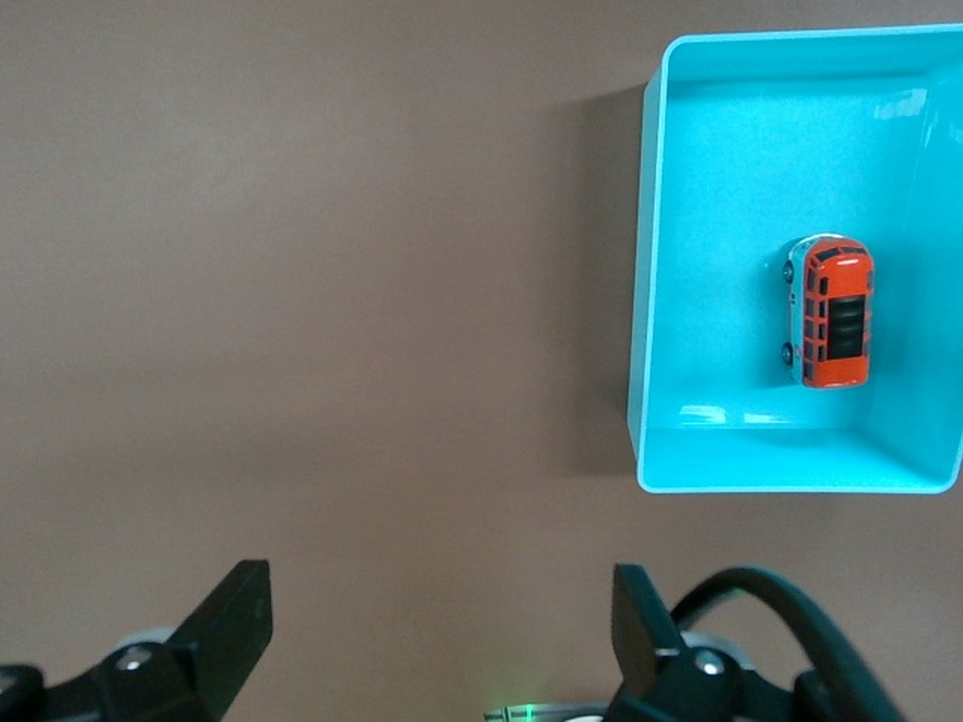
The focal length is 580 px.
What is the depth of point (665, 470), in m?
0.48
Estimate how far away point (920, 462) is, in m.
0.45
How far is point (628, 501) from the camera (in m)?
0.57
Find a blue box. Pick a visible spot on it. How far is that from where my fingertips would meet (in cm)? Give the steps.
Where the fingertips would meet: pixel (446, 575), depth ≈ 16.4 cm
Blue box: pixel (650, 303), depth ≈ 40.7 cm
Forward = object depth − fingertip depth = 40.7 − 16.4 = 24.3 cm
Right of the fingertips ≈ 12.6 cm
Down from the fingertips ≈ -10.2 cm
Straight-line distance = √(forward² + right² + down²) = √(24.3² + 12.6² + (-10.2)²) = 29.2 cm
